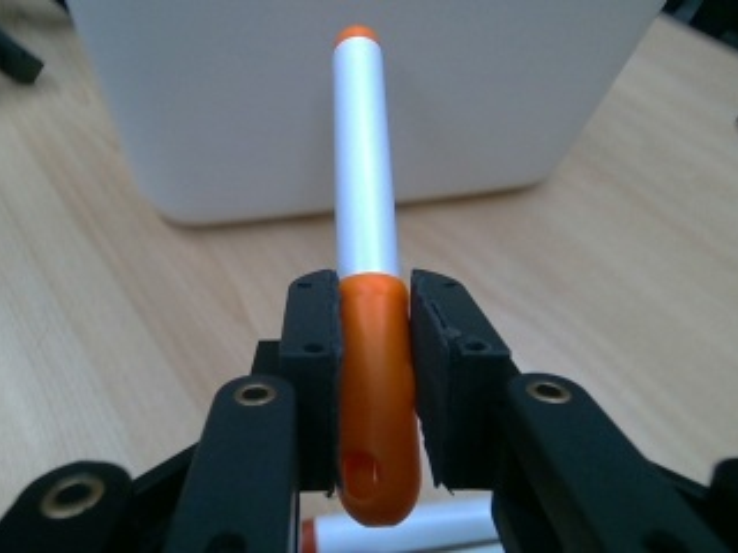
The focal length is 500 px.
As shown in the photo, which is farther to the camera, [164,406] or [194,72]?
[164,406]

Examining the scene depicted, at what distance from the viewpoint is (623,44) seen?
0.23 meters

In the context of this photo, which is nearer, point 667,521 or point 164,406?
point 667,521

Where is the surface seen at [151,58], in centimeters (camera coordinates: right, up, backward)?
(-7.6, 7.6, -16.9)

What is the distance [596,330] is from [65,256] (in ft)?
0.87

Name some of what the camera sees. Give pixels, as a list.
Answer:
- orange marker [365, 217]

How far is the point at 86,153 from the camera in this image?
10.91 inches

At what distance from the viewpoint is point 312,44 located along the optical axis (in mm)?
180

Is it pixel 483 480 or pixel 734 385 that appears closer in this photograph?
pixel 483 480

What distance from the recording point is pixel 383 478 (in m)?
0.08

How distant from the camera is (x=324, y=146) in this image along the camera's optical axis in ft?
0.73

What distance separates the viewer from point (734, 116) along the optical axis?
1.282 ft

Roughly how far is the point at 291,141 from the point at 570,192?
0.607 ft

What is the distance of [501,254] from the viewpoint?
27.8 cm

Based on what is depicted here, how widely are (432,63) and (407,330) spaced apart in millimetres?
145

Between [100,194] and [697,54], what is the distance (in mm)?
478

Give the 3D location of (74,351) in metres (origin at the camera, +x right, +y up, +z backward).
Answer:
(-0.128, -0.033, -0.209)

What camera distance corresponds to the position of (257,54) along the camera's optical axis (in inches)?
6.96
